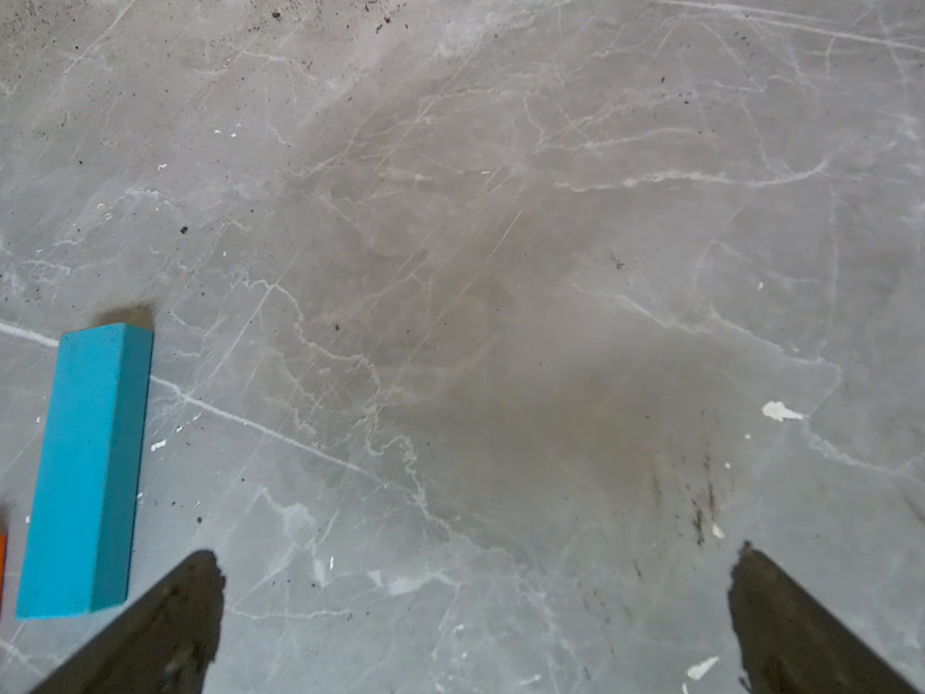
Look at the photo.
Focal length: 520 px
The blue block located at (88, 467) appears at a camera distance of eighteen centimetres.
The lateral offset of the blue block located at (88, 467) from the gripper fingertips is thirteen centimetres left.
